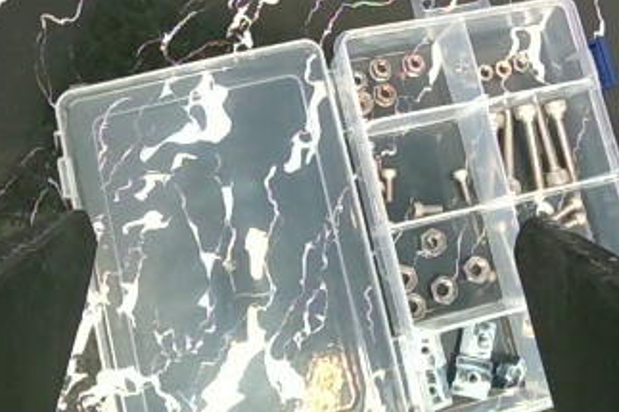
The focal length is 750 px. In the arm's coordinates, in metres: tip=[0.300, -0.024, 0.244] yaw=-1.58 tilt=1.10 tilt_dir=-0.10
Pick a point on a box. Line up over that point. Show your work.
Box: at (263, 355)
Where the gripper would land: (226, 284)
Gap right in the picture ~ 0.019 m
Gap up in the picture ~ -0.034 m
Picture right, in the arm's axes = (cos(yaw), sin(yaw)) = (cos(-1.58), sin(-1.58)) = (-0.009, -1.000)
Picture up, in the arm's axes = (-sin(yaw), cos(yaw)) = (1.000, -0.009)
Move = gap right * picture right + gap up * picture up = 0.019 * (-0.009, -1.000) + (-0.034) * (1.000, -0.009) = (-0.034, -0.019) m
Goal = tip + move = (0.300, -0.024) + (-0.034, -0.019) = (0.266, -0.043) m
Length of the move = sqrt((-0.034)**2 + (-0.019)**2) = 0.039 m
Already lined up (within 0.02 m)? 0.039 >= 0.02, so no
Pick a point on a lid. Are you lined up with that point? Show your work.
Lid: at (207, 169)
Where the gripper would land: (226, 284)
Gap right in the picture ~ -0.012 m
Gap up in the picture ~ 0.058 m
Picture right, in the arm's axes = (cos(yaw), sin(yaw)) = (cos(-1.58), sin(-1.58)) = (-0.009, -1.000)
Picture up, in the arm's axes = (-sin(yaw), cos(yaw)) = (1.000, -0.009)
Move = gap right * picture right + gap up * picture up = -0.012 * (-0.009, -1.000) + 0.058 * (1.000, -0.009) = (0.058, 0.011) m
Goal = tip + move = (0.300, -0.024) + (0.058, 0.011) = (0.358, -0.013) m
Length of the move = sqrt(0.058**2 + 0.011**2) = 0.059 m
Lined up (within 0.02 m)? 0.059 >= 0.02, so no
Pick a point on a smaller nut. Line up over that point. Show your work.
Smaller nut: at (441, 288)
Where the gripper would land: (226, 284)
Gap right in the picture ~ 0.112 m
Gap up in the picture ~ 0.000 m
Picture right, in the arm's axes = (cos(yaw), sin(yaw)) = (cos(-1.58), sin(-1.58)) = (-0.009, -1.000)
Picture up, in the arm's axes = (-sin(yaw), cos(yaw)) = (1.000, -0.009)
Move = gap right * picture right + gap up * picture up = 0.112 * (-0.009, -1.000) + 0.000 * (1.000, -0.009) = (-0.001, -0.112) m
Goal = tip + move = (0.300, -0.024) + (-0.001, -0.112) = (0.299, -0.136) m
Length of the move = sqrt((-0.001)**2 + (-0.112)**2) = 0.112 m
Already lined up (within 0.02 m)? 0.112 >= 0.02, so no
